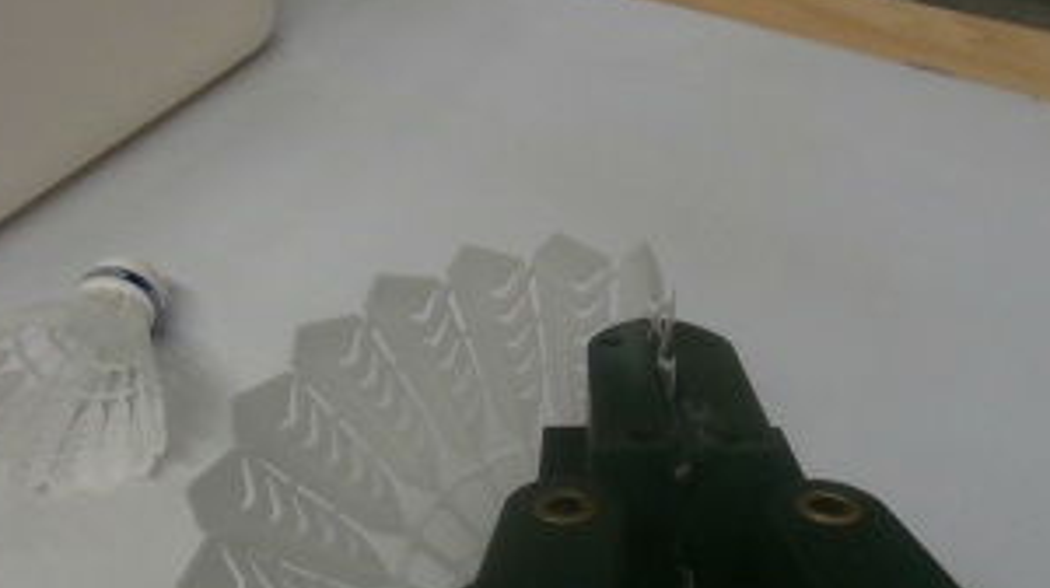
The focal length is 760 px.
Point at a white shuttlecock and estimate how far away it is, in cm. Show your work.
Location: (40, 397)
Opposite edges: (36, 306), (36, 488)
Size in pixels = 488 - 306 = 182 px
True size ≈ 5.6 cm
Distance = focal length * true size / size in pixels = 760 * 5.6 / 182 = 23.4 cm
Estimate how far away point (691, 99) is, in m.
0.345
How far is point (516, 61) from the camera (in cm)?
36.7
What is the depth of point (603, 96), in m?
0.348
